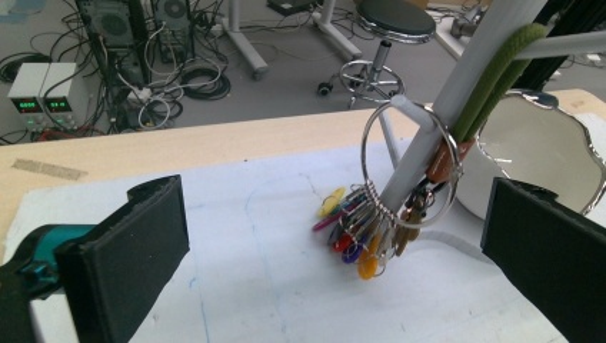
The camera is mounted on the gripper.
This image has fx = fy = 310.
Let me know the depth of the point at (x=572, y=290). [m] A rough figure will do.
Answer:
Looks like 0.07 meters.
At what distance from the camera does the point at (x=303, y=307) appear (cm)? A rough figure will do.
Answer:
I'd estimate 24 centimeters.
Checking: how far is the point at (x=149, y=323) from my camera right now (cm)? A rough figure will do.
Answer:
Estimated at 22 centimeters.
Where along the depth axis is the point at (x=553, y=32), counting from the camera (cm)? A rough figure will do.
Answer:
112 centimeters or so.
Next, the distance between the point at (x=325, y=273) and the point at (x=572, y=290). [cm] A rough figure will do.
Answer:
Straight line: 21 centimeters.
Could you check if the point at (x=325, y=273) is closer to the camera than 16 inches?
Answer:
Yes.
